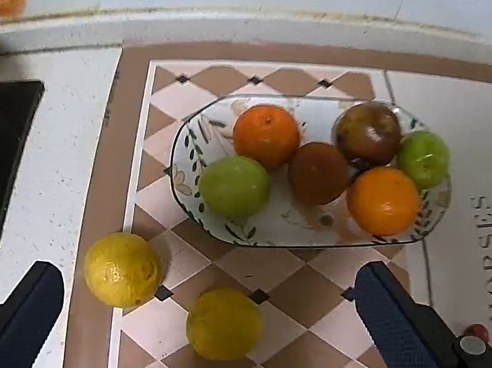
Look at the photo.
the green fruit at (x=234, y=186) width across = 0.059 metres.
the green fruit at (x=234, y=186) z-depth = 0.309 metres.
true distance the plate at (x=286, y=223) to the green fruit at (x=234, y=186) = 0.068 metres.
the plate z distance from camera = 0.339 metres.
